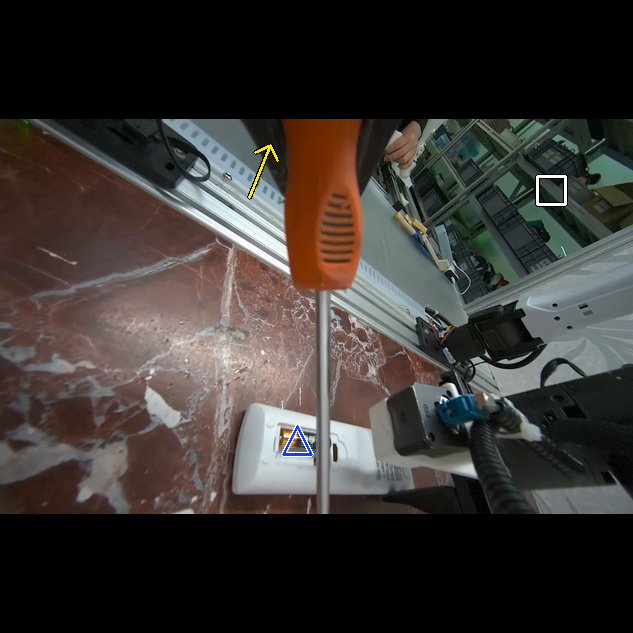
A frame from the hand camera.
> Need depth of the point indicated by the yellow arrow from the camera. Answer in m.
0.064
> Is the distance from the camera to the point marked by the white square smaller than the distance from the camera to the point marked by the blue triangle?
No
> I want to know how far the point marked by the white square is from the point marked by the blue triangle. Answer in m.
2.812
